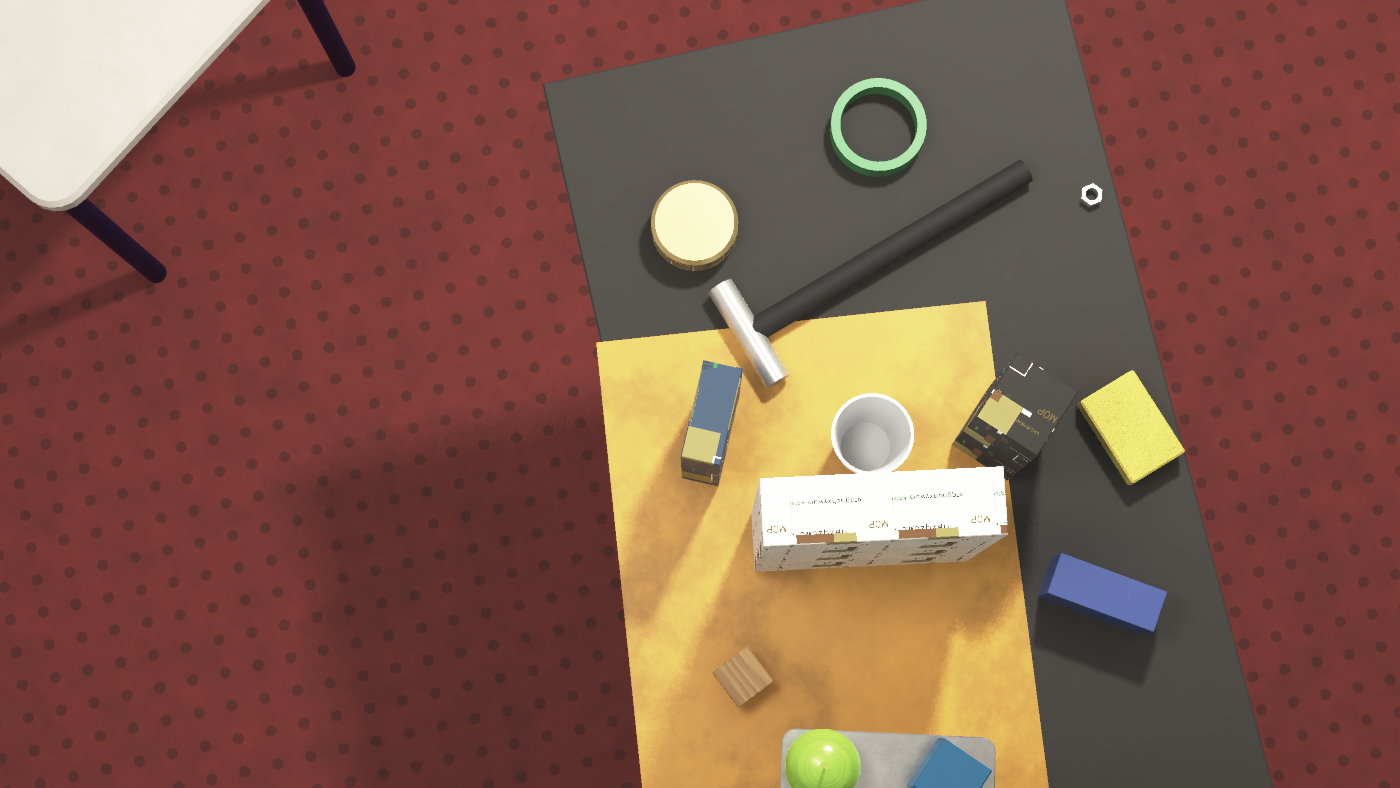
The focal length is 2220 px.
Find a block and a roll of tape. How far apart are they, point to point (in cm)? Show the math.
Block: pixel (1102, 594), depth ~ 208.3 cm
Roll of tape: pixel (895, 93), depth ~ 219.9 cm
Gap in the image plane ~ 51.9 cm
Depth gap = 219.9 - 208.3 = 11.6 cm
Distance = sqrt(gap in the image plane**2 + depth gap**2) = sqrt(51.9**2 + 11.6**2) = 53.2 cm
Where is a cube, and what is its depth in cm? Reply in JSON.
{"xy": [949, 768], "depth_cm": 188.4}
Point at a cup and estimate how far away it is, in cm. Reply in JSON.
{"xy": [872, 434], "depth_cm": 215.9}
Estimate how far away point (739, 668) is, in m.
2.09
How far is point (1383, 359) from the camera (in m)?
2.99
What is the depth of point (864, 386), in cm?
217.0
